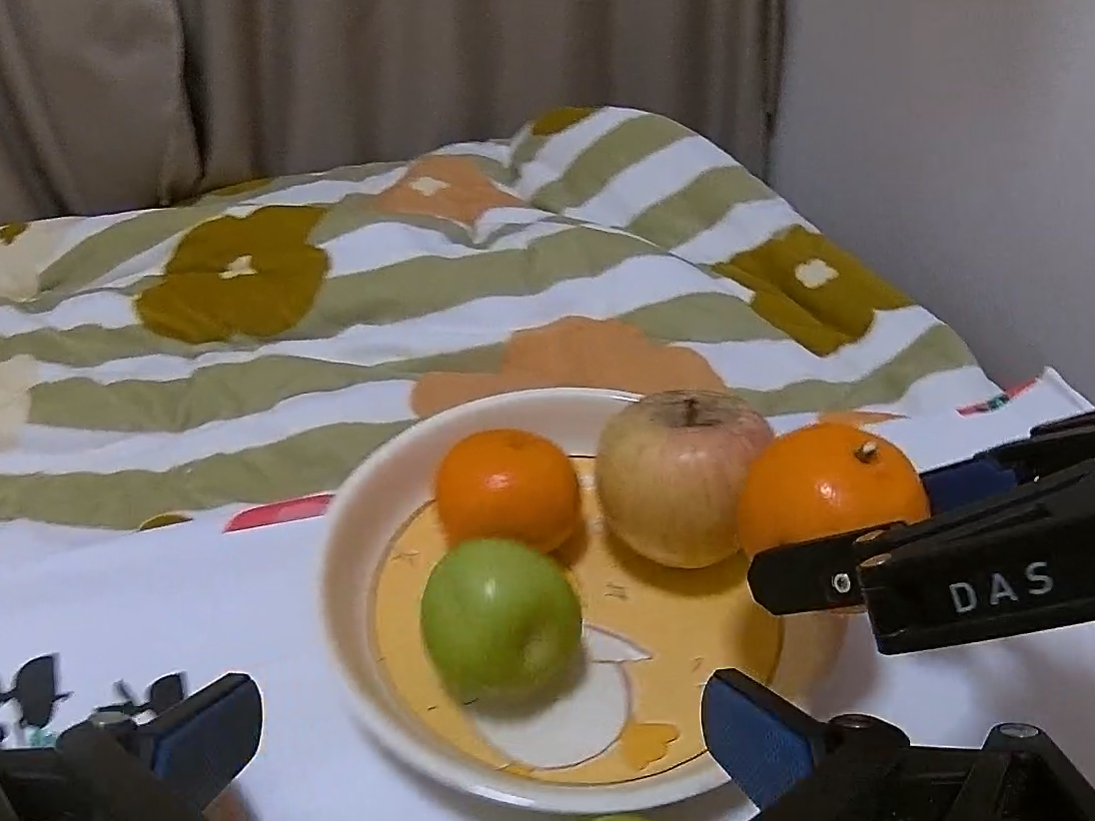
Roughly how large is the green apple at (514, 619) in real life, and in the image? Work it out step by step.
Real span ~ 5.3 cm
Endpoints: (420, 623), (580, 617)
Apparent span = sqrt((580 - 420)**2 + (623 - 617)**2) = 160 px
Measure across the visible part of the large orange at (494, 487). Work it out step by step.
Real span ~ 5.6 cm
Endpoints: (436, 482), (579, 495)
Apparent span = sqrt((579 - 436)**2 + (495 - 482)**2) = 144 px
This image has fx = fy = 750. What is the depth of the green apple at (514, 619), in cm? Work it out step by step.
Depth = focal length * real span / apparent span = 750 * 5.3 / 160 = 24.8 cm
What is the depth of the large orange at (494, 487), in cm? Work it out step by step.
Depth = focal length * real span / apparent span = 750 * 5.6 / 144 = 29.2 cm
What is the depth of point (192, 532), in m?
0.343
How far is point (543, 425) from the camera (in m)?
0.339
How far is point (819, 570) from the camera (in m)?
0.173
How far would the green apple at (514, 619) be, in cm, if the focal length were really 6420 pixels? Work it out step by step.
Depth = focal length * real span / apparent span = 6420 * 5.3 / 160 = 212.7 cm
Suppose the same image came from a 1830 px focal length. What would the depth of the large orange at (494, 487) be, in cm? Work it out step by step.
Depth = focal length * real span / apparent span = 1830 * 5.6 / 144 = 71.2 cm
